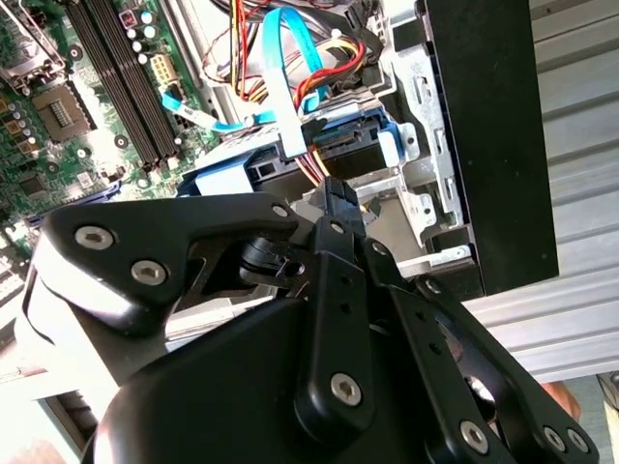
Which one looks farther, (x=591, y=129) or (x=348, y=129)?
(x=591, y=129)

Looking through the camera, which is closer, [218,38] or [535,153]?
[535,153]

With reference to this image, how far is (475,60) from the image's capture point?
0.14 meters

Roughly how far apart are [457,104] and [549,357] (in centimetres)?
38.3

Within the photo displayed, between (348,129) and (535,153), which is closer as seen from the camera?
(535,153)

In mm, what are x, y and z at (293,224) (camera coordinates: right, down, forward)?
(-4, -2, 116)

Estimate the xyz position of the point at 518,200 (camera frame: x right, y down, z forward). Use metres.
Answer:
(0.092, -0.013, 0.166)

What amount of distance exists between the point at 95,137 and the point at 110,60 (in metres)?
0.07

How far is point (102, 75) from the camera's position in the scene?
0.988 ft

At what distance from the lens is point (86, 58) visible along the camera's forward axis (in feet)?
0.99

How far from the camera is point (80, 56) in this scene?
301mm

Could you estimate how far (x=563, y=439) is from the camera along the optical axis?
0.276 feet

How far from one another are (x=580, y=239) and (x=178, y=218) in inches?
15.48

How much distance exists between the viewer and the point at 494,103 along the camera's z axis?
0.493 ft

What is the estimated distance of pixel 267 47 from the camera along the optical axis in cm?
14.8

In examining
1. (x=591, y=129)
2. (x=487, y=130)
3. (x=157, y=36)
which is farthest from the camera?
(x=591, y=129)

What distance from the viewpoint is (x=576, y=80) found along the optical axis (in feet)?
0.99

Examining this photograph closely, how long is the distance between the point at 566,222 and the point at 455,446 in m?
0.36

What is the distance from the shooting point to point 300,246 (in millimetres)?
118

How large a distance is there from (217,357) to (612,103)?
37.7 centimetres

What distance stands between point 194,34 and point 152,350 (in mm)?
294

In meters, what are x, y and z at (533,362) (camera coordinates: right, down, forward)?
(0.248, 0.147, 0.418)

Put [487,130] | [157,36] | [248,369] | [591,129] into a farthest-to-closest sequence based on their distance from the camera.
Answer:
[591,129] → [157,36] → [487,130] → [248,369]
